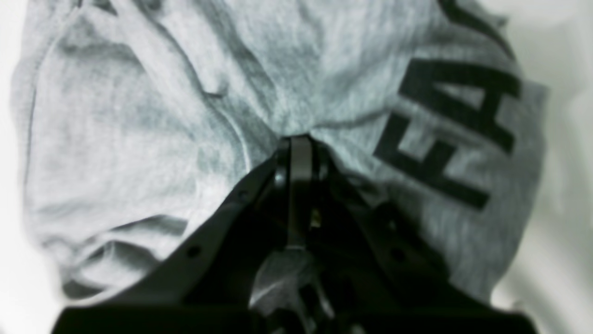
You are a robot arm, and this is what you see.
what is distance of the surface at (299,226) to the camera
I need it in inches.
3.8 inches
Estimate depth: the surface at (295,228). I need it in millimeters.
96 millimeters
